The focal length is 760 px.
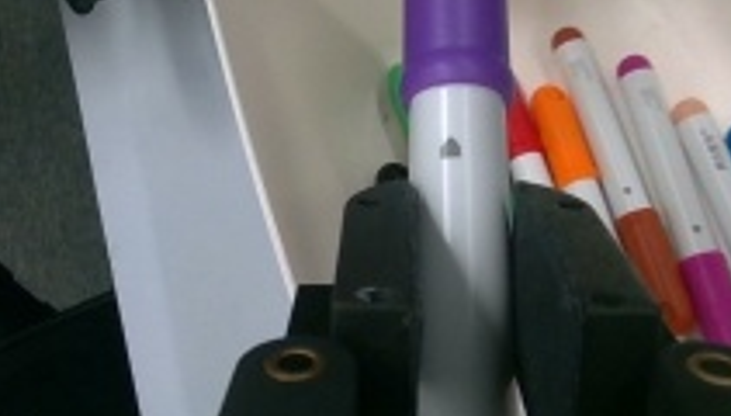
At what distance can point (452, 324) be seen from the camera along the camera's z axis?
3.63 inches

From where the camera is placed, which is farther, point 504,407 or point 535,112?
point 535,112

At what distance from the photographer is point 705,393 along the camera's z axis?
0.064m

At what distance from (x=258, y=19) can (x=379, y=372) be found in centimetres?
18.4

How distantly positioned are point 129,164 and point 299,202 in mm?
179

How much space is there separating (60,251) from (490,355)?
1144 mm

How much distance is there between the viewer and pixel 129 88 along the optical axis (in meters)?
0.374

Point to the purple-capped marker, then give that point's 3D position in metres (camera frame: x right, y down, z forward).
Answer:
(452,102), at (0.012, -0.015, 0.106)

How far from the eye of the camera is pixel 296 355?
0.236ft

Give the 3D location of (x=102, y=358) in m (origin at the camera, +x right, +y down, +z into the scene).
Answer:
(-0.161, 0.092, 0.469)

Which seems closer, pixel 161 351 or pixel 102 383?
pixel 161 351

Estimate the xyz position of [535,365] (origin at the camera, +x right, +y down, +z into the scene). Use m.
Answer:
(0.020, 0.018, 0.087)

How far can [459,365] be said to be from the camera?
0.297 ft

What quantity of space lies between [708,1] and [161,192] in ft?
0.824

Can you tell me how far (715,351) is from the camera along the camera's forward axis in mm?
70

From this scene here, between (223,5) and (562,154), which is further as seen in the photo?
(562,154)

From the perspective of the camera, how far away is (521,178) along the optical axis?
297mm

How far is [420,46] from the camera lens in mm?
115
